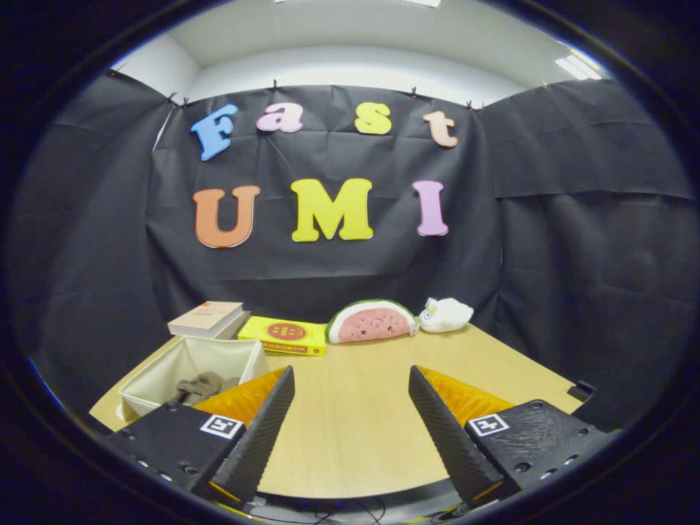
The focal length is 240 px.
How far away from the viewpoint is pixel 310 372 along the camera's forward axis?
548mm

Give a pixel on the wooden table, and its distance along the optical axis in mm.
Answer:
[351, 437], 301 mm

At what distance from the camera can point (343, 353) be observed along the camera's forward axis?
2.190 feet

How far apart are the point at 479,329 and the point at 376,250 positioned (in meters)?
0.591

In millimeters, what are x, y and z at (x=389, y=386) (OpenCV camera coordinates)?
(92, 338, 482)

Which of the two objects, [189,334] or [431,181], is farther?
[431,181]

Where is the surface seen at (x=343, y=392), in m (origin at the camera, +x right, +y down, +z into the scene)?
(-0.019, 0.340, 0.459)

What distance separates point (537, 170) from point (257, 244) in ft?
4.594

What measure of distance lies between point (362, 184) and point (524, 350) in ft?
4.099

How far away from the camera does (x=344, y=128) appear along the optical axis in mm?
1017

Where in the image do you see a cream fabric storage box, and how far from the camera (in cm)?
(191, 368), 38.2 cm

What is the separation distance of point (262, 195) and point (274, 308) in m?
0.604

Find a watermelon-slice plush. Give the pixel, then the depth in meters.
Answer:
(371,321), 0.728 meters

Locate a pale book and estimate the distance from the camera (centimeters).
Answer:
(207, 319), 63.2 centimeters

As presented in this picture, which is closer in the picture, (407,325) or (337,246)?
(407,325)

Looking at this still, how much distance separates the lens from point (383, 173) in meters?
1.049

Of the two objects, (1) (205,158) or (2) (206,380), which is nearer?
(2) (206,380)

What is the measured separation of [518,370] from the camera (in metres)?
0.446

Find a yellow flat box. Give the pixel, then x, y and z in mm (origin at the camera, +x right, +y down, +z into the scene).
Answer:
(284,335), at (-206, 258, 676)

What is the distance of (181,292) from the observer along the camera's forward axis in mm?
940

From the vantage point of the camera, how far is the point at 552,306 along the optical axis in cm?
74.4

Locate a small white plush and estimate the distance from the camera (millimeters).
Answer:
(445, 315), 746 millimeters

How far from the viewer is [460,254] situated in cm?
107.7
